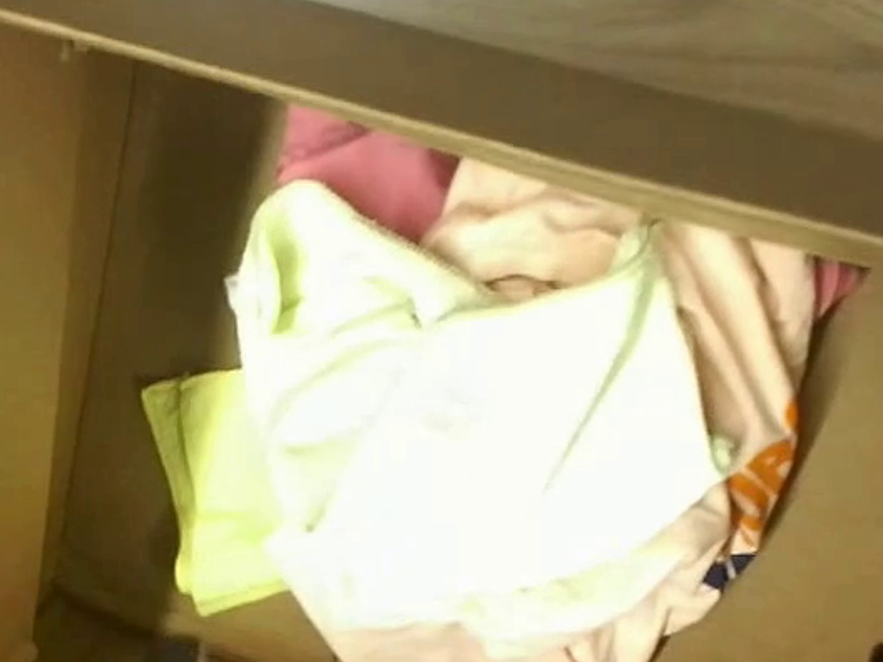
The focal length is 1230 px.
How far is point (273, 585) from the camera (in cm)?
66.6
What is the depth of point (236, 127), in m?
0.597
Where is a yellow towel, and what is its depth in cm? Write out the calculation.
Position in the image: (218, 492)
Endpoints: (193, 375), (235, 607)
Apparent size = √((235 − 193)² + (607 − 375)²) = 236 px
Physical size ≈ 12.8 cm
Distance = focal length × physical size ÷ apparent size = 1230 × 12.8 ÷ 236 = 66.7 cm
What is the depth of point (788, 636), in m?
0.635
